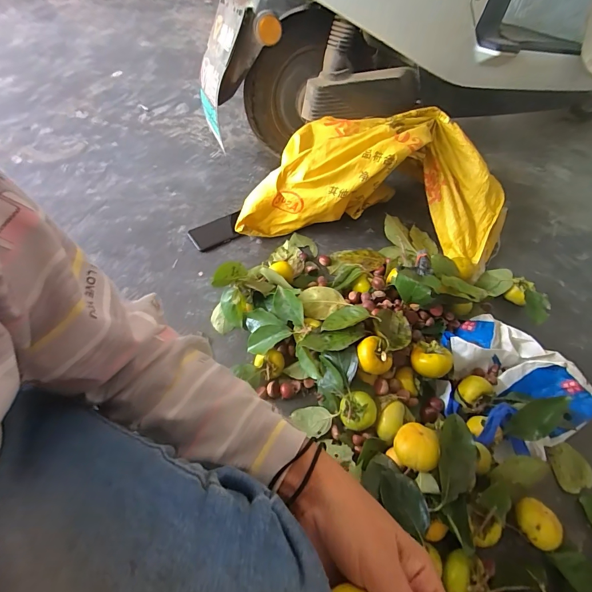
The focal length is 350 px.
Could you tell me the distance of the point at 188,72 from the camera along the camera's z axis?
1.466 metres

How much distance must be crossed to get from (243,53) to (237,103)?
0.618 metres

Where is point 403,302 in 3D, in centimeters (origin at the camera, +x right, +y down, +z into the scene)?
(21.9, 1.2, 69.4)

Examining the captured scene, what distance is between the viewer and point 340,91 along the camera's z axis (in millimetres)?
865

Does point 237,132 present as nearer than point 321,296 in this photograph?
No

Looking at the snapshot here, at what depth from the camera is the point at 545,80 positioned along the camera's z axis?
3.290ft

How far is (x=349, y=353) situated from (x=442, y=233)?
46.9cm

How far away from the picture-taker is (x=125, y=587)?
0.122m

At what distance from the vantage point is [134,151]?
1108 mm

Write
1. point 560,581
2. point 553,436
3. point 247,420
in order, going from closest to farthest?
point 247,420 < point 560,581 < point 553,436

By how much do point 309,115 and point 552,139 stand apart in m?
1.017

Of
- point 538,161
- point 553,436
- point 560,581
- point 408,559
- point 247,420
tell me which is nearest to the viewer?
point 408,559

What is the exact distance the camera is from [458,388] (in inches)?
25.45

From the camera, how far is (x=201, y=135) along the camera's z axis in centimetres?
116.7

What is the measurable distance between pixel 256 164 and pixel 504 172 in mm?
873

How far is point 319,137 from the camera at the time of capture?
856mm

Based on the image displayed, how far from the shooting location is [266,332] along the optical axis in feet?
2.201

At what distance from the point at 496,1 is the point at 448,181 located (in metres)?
0.449

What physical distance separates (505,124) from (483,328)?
1021 mm

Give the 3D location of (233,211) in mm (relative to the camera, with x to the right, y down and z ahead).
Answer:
(-170, -234, 950)

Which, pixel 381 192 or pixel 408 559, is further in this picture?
pixel 381 192

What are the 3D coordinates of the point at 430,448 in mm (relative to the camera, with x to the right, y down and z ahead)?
(206, 231, 526)

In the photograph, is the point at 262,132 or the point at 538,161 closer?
the point at 262,132
